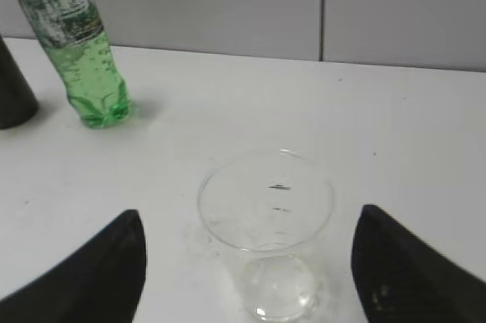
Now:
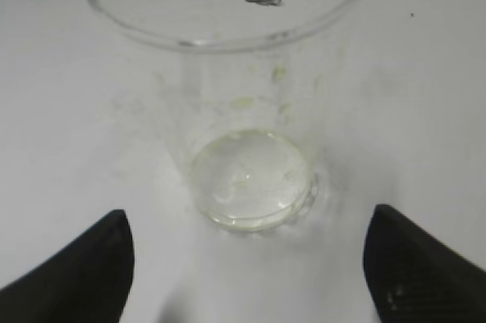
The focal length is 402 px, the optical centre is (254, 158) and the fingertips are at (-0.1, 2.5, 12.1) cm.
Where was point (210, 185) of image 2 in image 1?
[253, 293]
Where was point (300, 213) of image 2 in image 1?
[311, 310]
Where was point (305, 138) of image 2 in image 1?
[312, 256]
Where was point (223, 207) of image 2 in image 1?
[263, 308]
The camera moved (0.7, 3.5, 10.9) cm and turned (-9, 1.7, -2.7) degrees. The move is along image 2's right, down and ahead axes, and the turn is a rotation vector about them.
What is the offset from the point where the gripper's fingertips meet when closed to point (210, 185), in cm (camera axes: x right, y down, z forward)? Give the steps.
Same point in image 1: (253, 293)
Lens distortion: small
Corrected for the turn = (253, 293) rotated by (9, -1.7, 2.7) degrees = (237, 225)
Shift in y = 225 − 185 = 40 px
Pixels from centre = 225 − 158 = 67 px
Depth = (focal length × move down − pixels from centre × move ahead) / shift = (402 × 3.5 − 67 × 10.9) / 40 = (1407 − 730.3) / 40 = 676.7 / 40 = 16.9 cm
Right of the camera = (x − centre x) × depth / focal length = (210 − 254) × 16.9 / 402 = -1.8 cm
Down from the camera = (y − centre y) × depth / focal length = (185 − 158) × 16.9 / 402 = 1.1 cm
From the fingertips = (right, down, depth) − fingertips = (-1.8, 1.1, 16.9) − (-0.1, 2.5, 12.1) = (-1.7, -1.4, 4.8) cm
Between the fingers? no
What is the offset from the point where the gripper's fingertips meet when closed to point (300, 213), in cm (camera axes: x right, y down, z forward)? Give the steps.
Same point in image 1: (311, 310)
Lens distortion: small
Corrected for the turn = (311, 310) rotated by (9, -1.7, 2.7) degrees = (291, 243)
Shift in y = 243 − 213 = 30 px
Pixels from centre = 243 − 158 = 85 px
Depth = (focal length × move down − pixels from centre × move ahead) / shift = (402 × 3.5 − 85 × 10.9) / 30 = (1407 − 926.5) / 30 = 480.5 / 30 = 16.0 cm
Right of the camera = (x − centre x) × depth / focal length = (300 − 254) × 16.0 / 402 = 1.8 cm
Down from the camera = (y − centre y) × depth / focal length = (213 − 158) × 16.0 / 402 = 2.2 cm
From the fingertips = (right, down, depth) − fingertips = (1.8, 2.2, 16.0) − (-0.1, 2.5, 12.1) = (1.9, -0.3, 3.9) cm
Between the fingers? no
